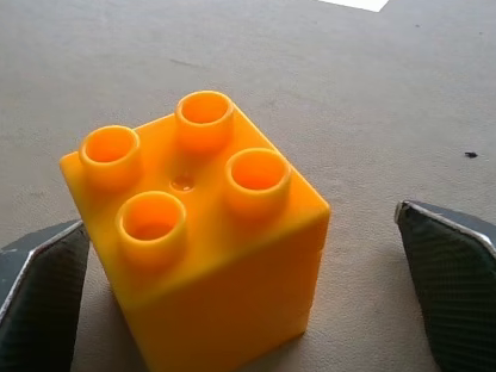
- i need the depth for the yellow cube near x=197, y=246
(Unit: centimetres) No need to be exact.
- It's roughly 7 centimetres from the lens.
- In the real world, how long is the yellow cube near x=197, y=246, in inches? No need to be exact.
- Looks like 2 inches.
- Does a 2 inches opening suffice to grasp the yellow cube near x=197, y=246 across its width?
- yep
